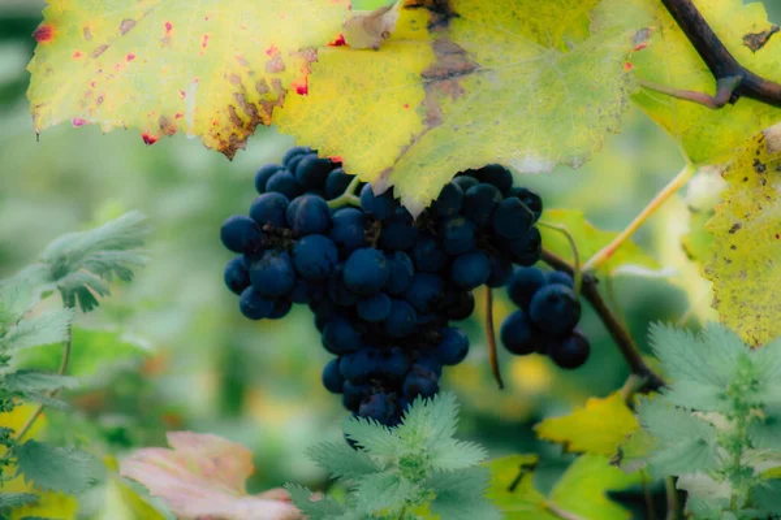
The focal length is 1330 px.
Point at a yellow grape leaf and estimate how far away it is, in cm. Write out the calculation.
Position in the image: (591, 242)
Edges: (542, 219), (659, 268)
Apparent size = sqrt((659 - 542)**2 + (268 - 219)**2) = 127 px
Actual size ~ 4.4 cm
Depth = focal length * actual size / apparent size = 1330 * 4.4 / 127 = 46.1 cm
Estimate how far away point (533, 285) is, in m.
0.42
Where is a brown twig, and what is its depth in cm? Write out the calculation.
Position in the image: (609, 324)
Edges: (549, 251), (659, 388)
Apparent size = sqrt((659 - 549)**2 + (388 - 251)**2) = 176 px
Actual size ~ 5.5 cm
Depth = focal length * actual size / apparent size = 1330 * 5.5 / 176 = 41.6 cm
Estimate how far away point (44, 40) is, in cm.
35.8
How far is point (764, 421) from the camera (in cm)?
31.0
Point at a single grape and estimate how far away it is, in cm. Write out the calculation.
Position in the image: (555, 310)
Edges: (534, 294), (575, 324)
Apparent size = sqrt((575 - 534)**2 + (324 - 294)**2) = 51 px
Actual size ~ 1.6 cm
Depth = focal length * actual size / apparent size = 1330 * 1.6 / 51 = 41.7 cm
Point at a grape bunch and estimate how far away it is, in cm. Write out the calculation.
Position in the image: (378, 269)
Edges: (229, 264), (552, 285)
Apparent size = sqrt((552 - 229)**2 + (285 - 264)**2) = 324 px
Actual size ~ 9.3 cm
Depth = focal length * actual size / apparent size = 1330 * 9.3 / 324 = 38.2 cm
